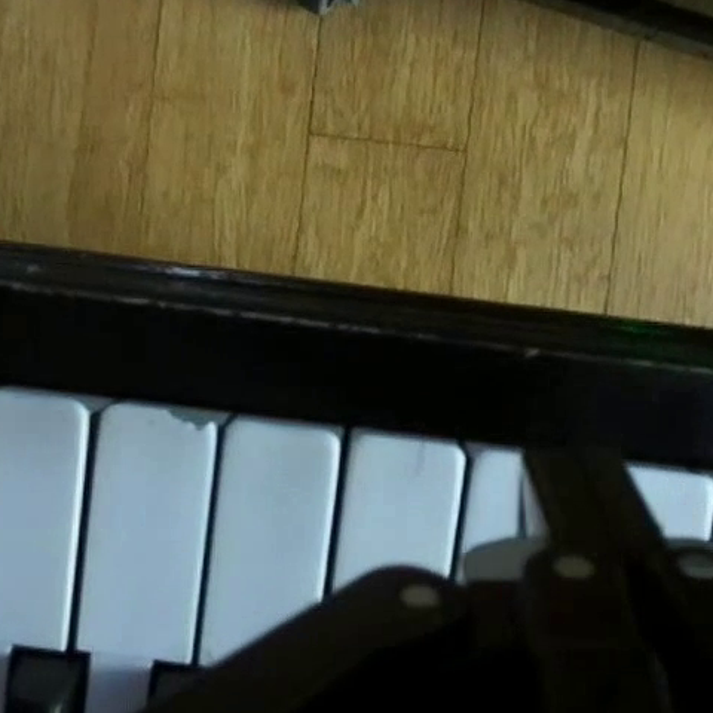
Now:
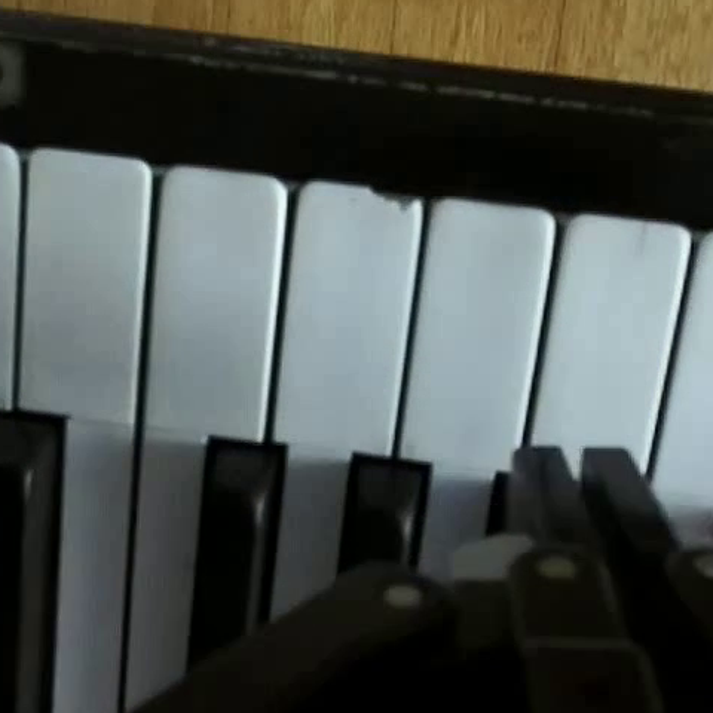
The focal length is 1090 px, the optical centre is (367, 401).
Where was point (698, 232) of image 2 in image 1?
[472, 450]
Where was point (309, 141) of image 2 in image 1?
[121, 363]
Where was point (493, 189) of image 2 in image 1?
[292, 407]
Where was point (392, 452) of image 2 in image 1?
[192, 659]
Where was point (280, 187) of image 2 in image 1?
[83, 409]
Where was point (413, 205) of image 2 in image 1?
[208, 426]
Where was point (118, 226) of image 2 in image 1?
out of view
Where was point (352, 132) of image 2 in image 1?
[161, 354]
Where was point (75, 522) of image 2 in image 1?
out of view
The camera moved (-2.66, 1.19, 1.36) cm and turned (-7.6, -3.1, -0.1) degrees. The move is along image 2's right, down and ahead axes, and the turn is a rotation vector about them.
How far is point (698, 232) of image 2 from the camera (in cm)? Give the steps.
In image 1: (472, 450)
Lens distortion: small
With the camera's turn undone = (472, 450) rotated by (7.6, 3.1, 0.1) degrees = (532, 305)
Shift in x = 532 - 698 = -166 px
Pixels from centre = 532 - 367 = 165 px
Depth = (focal length * move right - pixels from centre * move ahead) / shift = (1090 * (-2.66) - 165 * 1.36) / (-166) = (-2899.4 - 224.4) / (-166) = -3123.8 / (-166) = 18.8 cm
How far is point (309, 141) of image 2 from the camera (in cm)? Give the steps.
In image 1: (121, 363)
Lens distortion: small
With the camera's turn undone = (121, 363) rotated by (7.6, 3.1, 0.1) degrees = (180, 217)
Shift in x = 180 - 309 = -129 px
Pixels from centre = 180 - 367 = -187 px
Depth = (focal length * move right - pixels from centre * move ahead) / shift = (1090 * (-2.66) - (-187) * 1.36) / (-129) = (-2899.4 - (-254.32)) / (-129) = -2645.08 / (-129) = 20.5 cm
